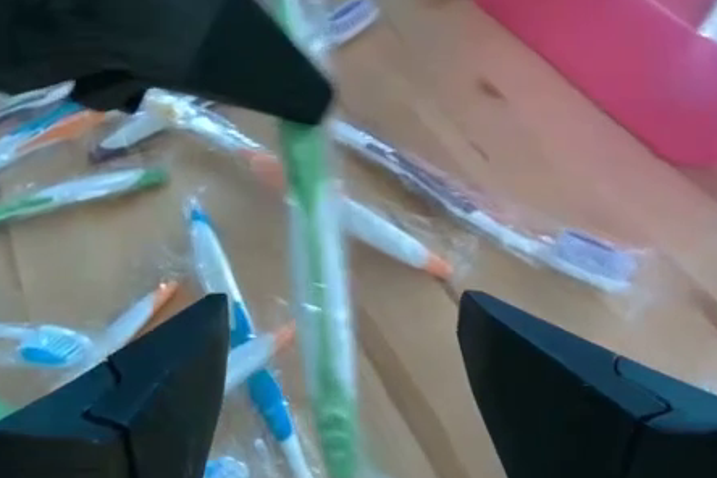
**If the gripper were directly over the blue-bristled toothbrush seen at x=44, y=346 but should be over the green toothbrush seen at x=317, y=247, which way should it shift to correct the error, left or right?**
right

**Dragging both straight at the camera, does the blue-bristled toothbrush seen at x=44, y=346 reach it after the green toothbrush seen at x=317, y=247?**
yes

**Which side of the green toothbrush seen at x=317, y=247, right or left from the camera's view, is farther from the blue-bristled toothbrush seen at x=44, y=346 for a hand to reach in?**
right

